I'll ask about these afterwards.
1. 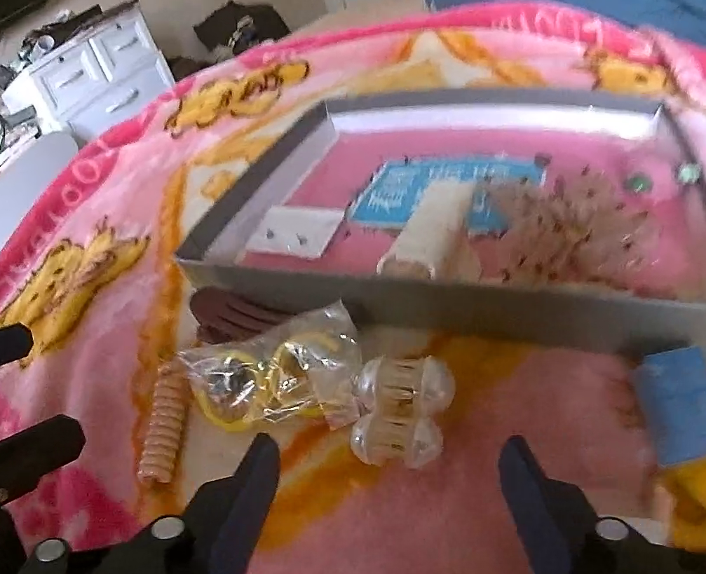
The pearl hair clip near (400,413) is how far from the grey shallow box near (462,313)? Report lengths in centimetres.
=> 5.9 centimeters.
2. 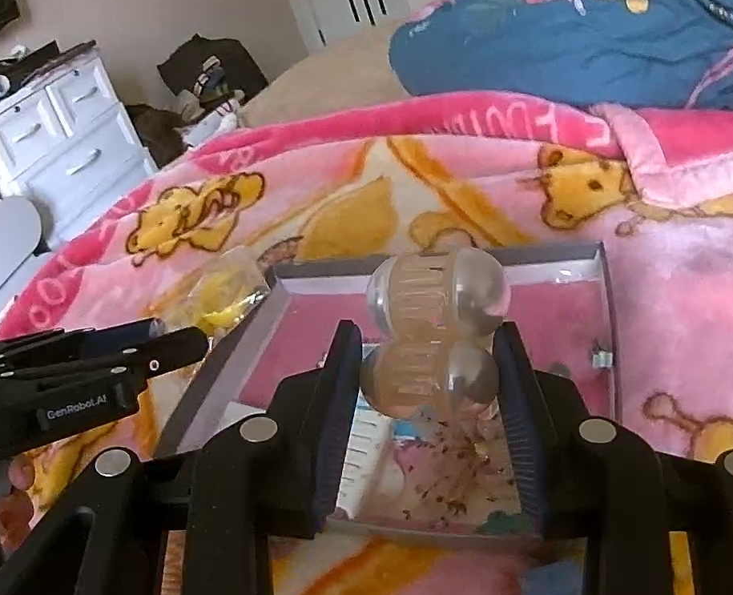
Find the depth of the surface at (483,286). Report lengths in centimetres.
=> 12.2 centimeters.
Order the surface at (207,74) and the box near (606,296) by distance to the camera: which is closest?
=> The box near (606,296).
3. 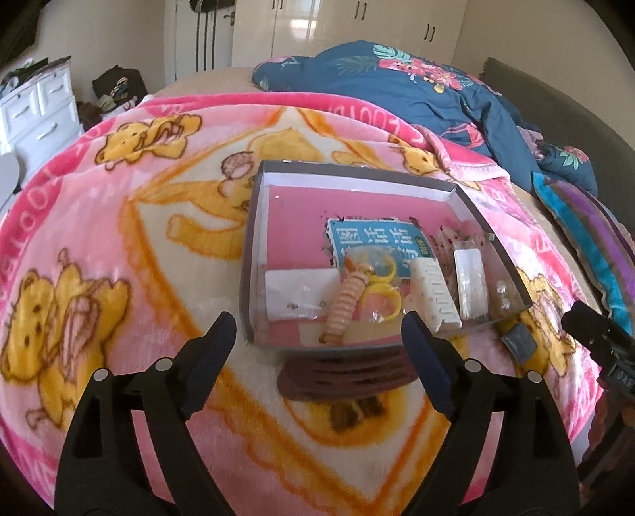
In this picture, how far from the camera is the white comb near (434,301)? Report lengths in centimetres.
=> 18.1 centimeters.
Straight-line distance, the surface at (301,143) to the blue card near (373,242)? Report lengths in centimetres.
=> 24.6 centimeters.
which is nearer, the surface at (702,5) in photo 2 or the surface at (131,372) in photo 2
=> The surface at (131,372) in photo 2.
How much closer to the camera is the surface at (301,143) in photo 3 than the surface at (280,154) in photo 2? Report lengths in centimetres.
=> 29.9 centimeters.
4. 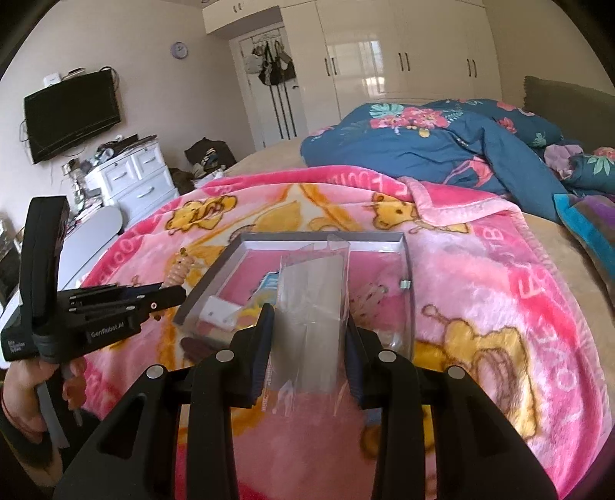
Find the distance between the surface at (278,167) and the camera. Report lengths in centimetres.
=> 100.4 centimeters.
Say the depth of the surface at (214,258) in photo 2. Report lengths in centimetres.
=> 58.9 centimeters.
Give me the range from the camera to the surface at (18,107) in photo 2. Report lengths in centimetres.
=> 113.6 centimeters.
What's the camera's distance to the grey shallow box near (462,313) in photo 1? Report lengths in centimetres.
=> 18.5 centimeters.
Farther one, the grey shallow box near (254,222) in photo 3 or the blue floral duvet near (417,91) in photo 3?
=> The blue floral duvet.
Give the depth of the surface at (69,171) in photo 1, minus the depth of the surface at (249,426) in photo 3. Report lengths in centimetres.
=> 37.9 centimeters.
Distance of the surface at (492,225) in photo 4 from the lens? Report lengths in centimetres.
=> 36.6 centimeters.
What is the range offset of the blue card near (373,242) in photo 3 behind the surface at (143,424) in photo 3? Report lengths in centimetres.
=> 15.7 centimeters.
